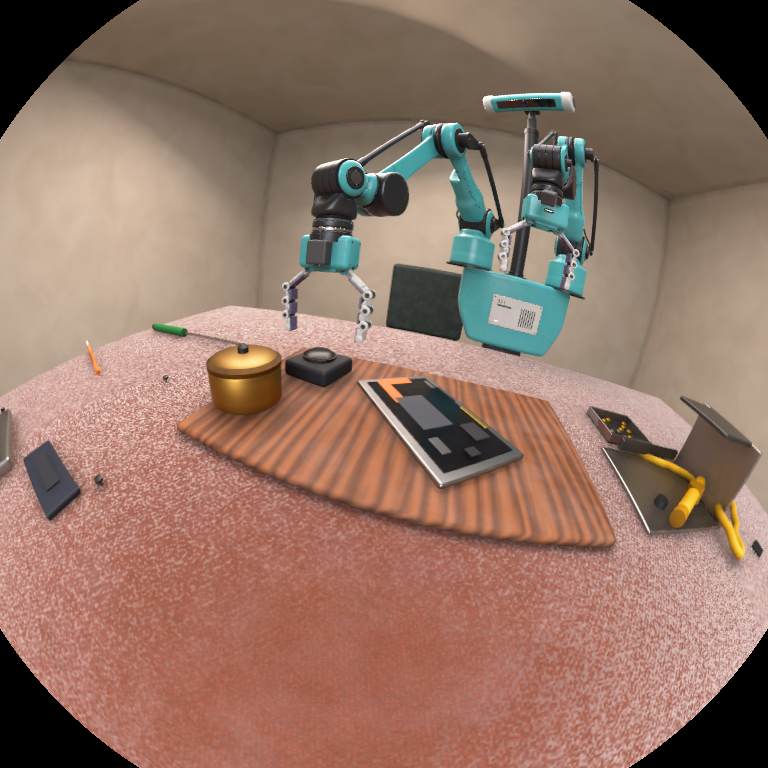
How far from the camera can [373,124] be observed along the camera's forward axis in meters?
1.948

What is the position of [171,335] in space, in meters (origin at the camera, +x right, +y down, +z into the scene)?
(-0.620, -0.142, 0.625)

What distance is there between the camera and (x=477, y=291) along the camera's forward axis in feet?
2.751

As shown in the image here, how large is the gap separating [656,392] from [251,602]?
3.278 metres

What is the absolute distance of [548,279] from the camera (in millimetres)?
786

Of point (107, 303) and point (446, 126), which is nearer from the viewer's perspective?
point (446, 126)

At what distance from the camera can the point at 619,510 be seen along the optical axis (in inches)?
9.44

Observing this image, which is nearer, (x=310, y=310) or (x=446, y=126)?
(x=446, y=126)

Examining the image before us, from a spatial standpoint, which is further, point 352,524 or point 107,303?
point 107,303

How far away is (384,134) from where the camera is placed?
198.2cm

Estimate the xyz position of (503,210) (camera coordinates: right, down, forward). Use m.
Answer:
(1.124, -1.632, 2.054)

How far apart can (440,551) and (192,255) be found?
110.19 inches

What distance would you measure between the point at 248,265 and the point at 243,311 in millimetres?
2287

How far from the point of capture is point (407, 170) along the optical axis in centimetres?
45.2

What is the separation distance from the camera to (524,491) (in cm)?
26.2

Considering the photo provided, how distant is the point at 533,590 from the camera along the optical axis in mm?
164

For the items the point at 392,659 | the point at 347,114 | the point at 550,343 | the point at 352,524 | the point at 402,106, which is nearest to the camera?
the point at 392,659

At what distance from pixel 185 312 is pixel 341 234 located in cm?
248.6

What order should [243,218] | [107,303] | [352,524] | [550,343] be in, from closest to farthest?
[352,524], [550,343], [107,303], [243,218]

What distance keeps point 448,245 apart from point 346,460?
2.566m

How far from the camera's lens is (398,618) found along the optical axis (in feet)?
0.481

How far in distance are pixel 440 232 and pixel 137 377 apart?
102.31 inches

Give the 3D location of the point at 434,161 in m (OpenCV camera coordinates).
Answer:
(0.488, -2.152, 2.013)
